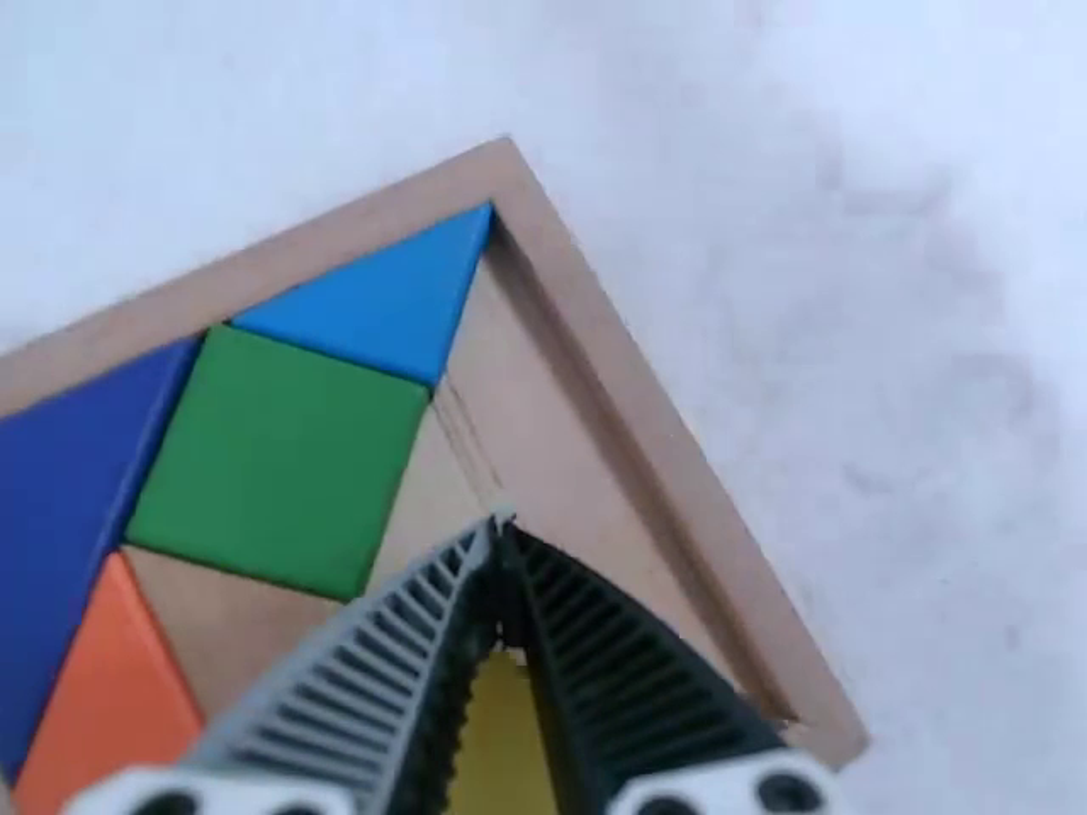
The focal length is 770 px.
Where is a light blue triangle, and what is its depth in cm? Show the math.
Position in the image: (382, 308)
Edge pixels: (358, 258), (412, 377)
Apparent span = sqrt((412 - 358)**2 + (377 - 258)**2) = 131 px
Real span ~ 2.4 cm
Distance = focal length * real span / apparent span = 770 * 2.4 / 131 = 14.1 cm
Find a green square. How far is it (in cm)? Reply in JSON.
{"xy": [282, 457], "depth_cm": 12.7}
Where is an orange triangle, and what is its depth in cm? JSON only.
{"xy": [106, 705], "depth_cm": 11.4}
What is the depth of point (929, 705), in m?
0.133
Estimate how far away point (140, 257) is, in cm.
13.5
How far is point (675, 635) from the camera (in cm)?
9.8
